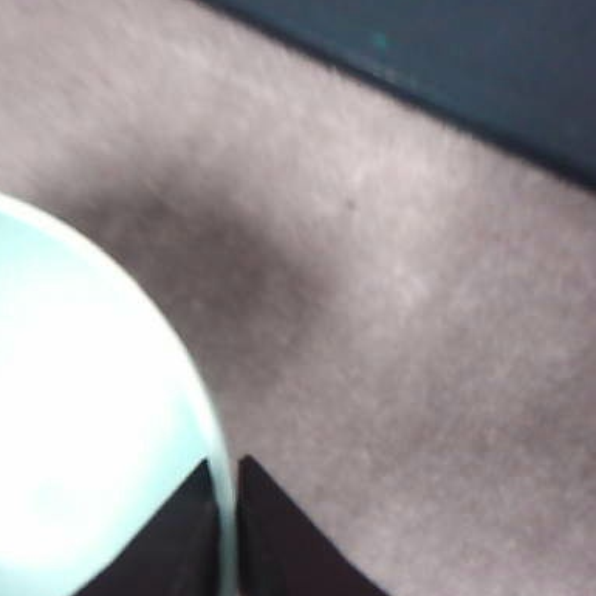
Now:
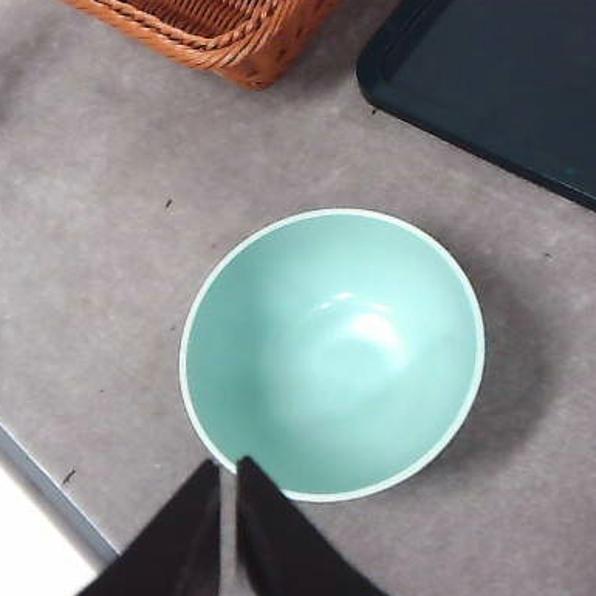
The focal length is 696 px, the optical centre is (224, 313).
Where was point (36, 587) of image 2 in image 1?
out of view
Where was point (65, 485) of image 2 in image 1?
out of view
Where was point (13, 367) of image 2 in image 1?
out of view
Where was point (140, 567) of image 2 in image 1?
on the gripper
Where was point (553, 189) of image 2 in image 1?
[353, 76]
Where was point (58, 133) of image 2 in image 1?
out of view
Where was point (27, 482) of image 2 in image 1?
out of view
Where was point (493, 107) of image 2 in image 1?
out of view
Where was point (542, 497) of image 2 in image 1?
out of view
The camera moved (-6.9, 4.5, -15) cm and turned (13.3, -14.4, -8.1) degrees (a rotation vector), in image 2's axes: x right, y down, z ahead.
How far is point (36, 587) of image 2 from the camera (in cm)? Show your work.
Same point in image 1: out of view, so can't triangulate
Depth by eye ≈ 33.5 cm
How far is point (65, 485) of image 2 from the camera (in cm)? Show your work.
Same point in image 1: out of view, so can't triangulate
Depth by eye ≈ 34.9 cm
